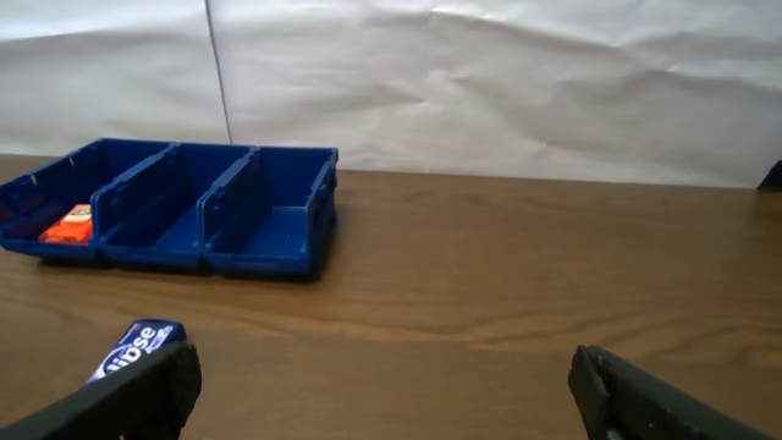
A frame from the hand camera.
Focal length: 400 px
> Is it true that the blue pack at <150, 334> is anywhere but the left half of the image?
no
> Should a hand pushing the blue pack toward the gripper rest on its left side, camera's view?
yes
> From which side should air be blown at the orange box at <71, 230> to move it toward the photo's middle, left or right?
left
